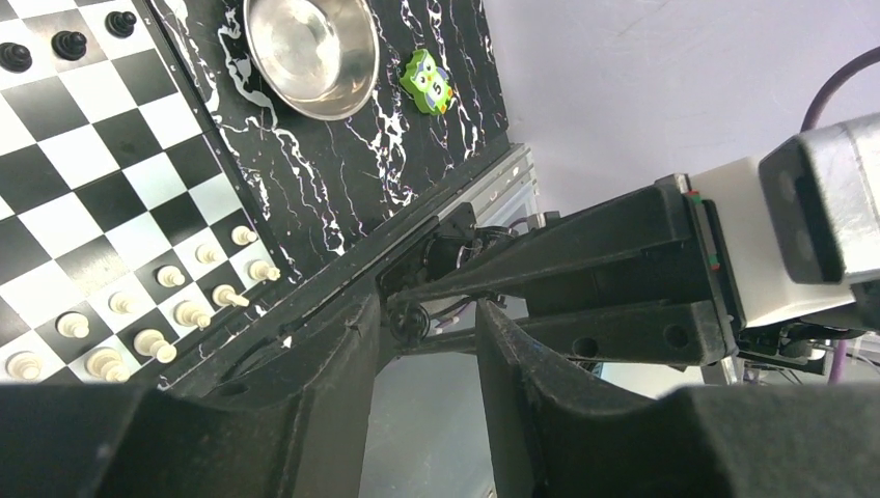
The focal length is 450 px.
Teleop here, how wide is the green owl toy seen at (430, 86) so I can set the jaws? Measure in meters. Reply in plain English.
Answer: The width across the green owl toy seen at (430, 86) works out to 0.078 meters.
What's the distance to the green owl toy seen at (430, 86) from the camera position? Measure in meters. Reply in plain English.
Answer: From the viewpoint of this photo, the green owl toy seen at (430, 86) is 0.536 meters away.
